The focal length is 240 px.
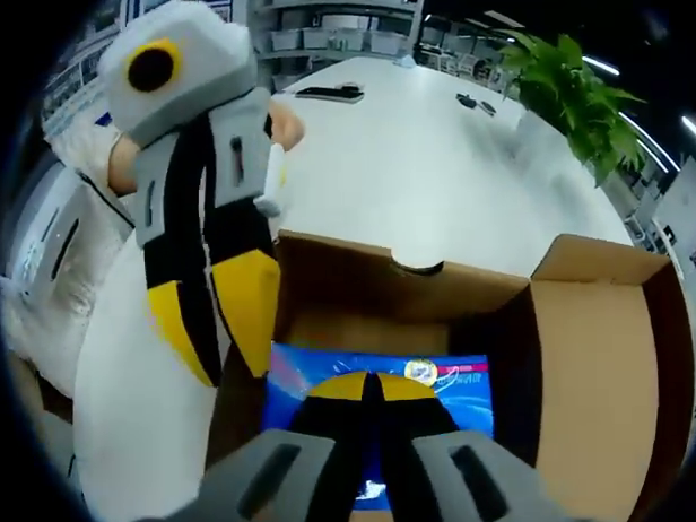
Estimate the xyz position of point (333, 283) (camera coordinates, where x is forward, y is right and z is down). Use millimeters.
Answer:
(151, -9, 14)

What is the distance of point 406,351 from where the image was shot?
176 mm

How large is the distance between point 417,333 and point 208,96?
0.700ft

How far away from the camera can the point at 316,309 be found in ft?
0.629

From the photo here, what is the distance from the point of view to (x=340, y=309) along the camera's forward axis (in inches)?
7.36

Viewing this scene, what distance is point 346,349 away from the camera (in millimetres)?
175

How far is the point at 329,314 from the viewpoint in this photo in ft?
0.625

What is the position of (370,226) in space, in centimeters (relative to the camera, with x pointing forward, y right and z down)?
(24.9, 2.3, -3.7)

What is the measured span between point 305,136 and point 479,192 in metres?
0.292

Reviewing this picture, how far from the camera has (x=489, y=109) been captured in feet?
1.998

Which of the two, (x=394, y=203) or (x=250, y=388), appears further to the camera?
(x=394, y=203)

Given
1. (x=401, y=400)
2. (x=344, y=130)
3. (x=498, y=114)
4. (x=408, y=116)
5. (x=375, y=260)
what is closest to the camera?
(x=401, y=400)

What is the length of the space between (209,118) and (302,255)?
0.092 meters

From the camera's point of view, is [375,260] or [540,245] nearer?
[375,260]

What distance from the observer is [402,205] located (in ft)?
0.891

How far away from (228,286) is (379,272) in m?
0.081

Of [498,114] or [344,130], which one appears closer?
[344,130]

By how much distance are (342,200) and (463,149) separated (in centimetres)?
29.0

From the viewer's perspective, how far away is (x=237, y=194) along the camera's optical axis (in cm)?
8.1

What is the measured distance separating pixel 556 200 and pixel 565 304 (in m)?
0.416

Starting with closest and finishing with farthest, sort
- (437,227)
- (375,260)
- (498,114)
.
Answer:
(375,260)
(437,227)
(498,114)

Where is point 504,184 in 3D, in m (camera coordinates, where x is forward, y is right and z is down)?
(0.332, 0.269, -0.135)

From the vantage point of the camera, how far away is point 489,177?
33.4 centimetres
